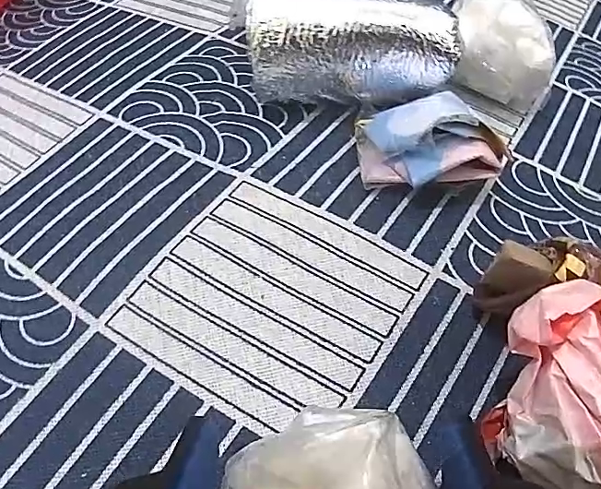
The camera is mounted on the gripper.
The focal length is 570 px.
<question>Depth of the silver foil roll at (351,52) from the viewer?</question>
<answer>20.1 cm, roughly.</answer>
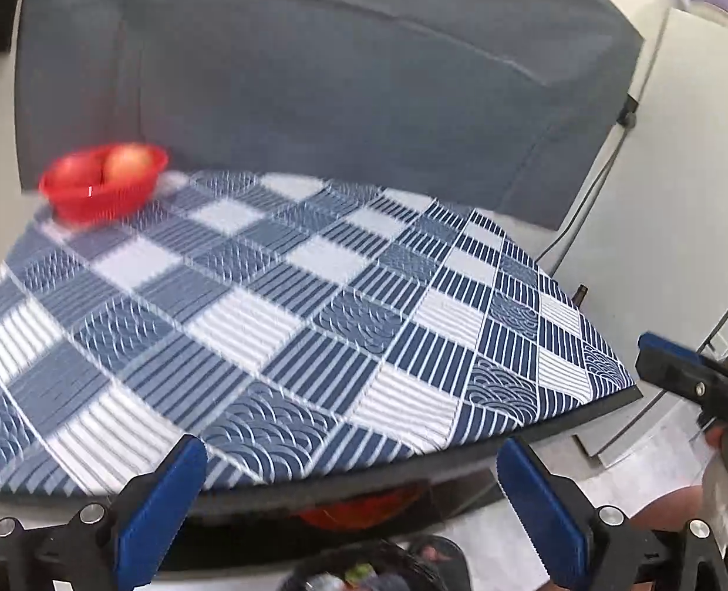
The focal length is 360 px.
<question>Depth of the grey sofa at (329,64) from the viewer?</question>
<answer>46.3 cm, roughly.</answer>
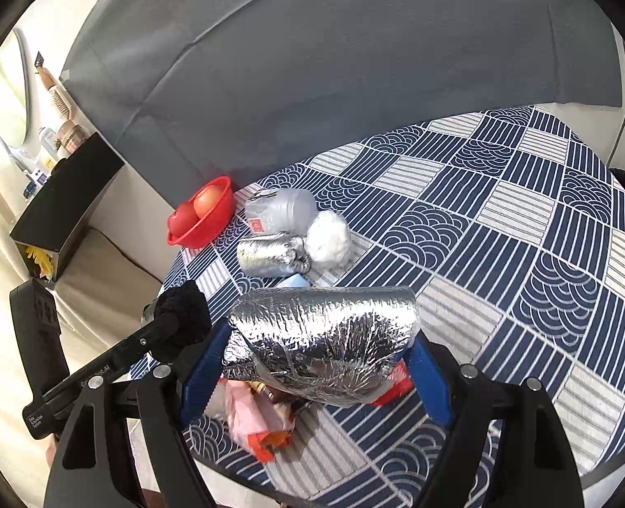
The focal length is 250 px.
<question>Depth of the crumpled silver foil bag at (325,337) from the viewer?</question>
<answer>9.5 cm, roughly.</answer>
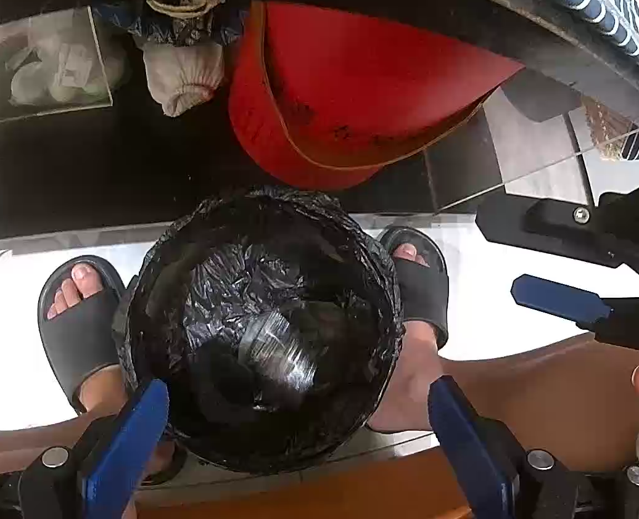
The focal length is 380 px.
<question>Depth of point (16,251) from the viewer?</question>
<answer>36.6 cm, roughly.</answer>
